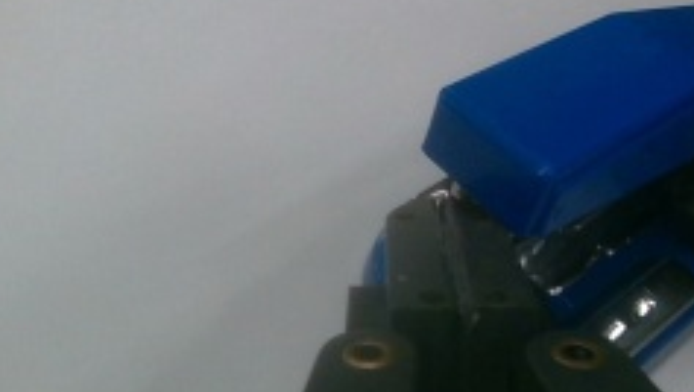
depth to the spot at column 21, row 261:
0.150 m.
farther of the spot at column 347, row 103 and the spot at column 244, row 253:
The spot at column 347, row 103.
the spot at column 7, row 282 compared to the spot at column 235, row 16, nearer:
The spot at column 7, row 282.
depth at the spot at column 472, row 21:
0.204 m.
